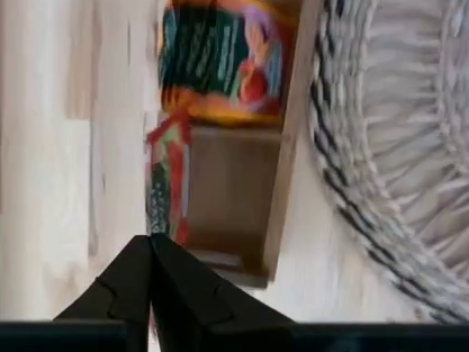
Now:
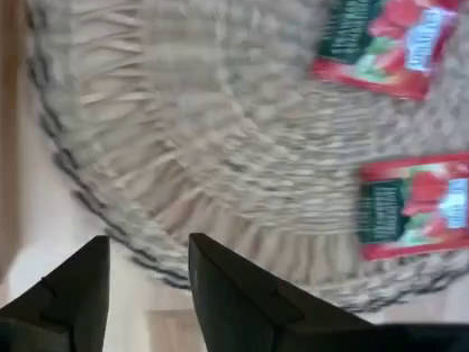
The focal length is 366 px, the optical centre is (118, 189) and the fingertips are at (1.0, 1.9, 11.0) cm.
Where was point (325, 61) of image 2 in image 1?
out of view
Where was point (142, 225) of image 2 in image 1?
[415, 252]
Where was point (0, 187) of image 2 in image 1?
[280, 195]
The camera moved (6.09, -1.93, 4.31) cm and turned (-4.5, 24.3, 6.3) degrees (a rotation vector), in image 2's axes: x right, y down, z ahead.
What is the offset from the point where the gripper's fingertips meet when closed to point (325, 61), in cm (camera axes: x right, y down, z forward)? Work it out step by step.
Same point in image 1: out of view, so can't triangulate
Depth ≈ 21.5 cm
Right of the camera ≈ 12.3 cm
Down from the camera ≈ -7.7 cm
From the fingertips = (right, down, depth) - fingertips = (12.3, -7.7, 21.5) - (1.0, 1.9, 11.0) = (11.3, -9.6, 10.5) cm
Between the fingers? no
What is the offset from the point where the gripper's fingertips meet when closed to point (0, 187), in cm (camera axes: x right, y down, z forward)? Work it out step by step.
Same point in image 1: (280, 195)
Lens distortion: small
Without the rotation = (280, 195) rotated by (4.5, -24.3, -6.3) degrees = (114, 158)
Parallax in x = 114 - 0 = 114 px
Pixels from centre = 114 - 118 = -4 px
Depth = (focal length * move right - pixels from centre * move ahead) / parallax = (366 * 6.09 - (-4) * 4.31) / 114 = (2228.94 - (-17.24)) / 114 = 2246.18 / 114 = 19.7 cm
Right of the camera = (x - centre x) * depth / focal length = (0 - 118) * 19.7 / 366 = -6.4 cm
Down from the camera = (y - centre y) * depth / focal length = (187 - 189) * 19.7 / 366 = -0.1 cm
From the fingertips = (right, down, depth) - fingertips = (-6.4, -0.1, 19.7) - (1.0, 1.9, 11.0) = (-7.4, -2.0, 8.7) cm
Between the fingers? no
